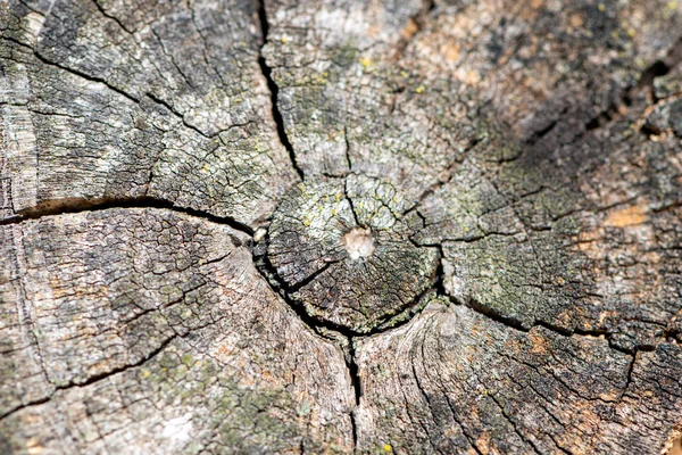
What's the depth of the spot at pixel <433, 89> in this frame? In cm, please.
23.3

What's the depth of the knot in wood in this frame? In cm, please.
20.8

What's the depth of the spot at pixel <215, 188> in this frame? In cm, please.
20.9

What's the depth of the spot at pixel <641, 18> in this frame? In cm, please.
24.1

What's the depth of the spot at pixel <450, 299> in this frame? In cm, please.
21.1

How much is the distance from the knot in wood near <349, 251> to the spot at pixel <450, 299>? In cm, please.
3.1

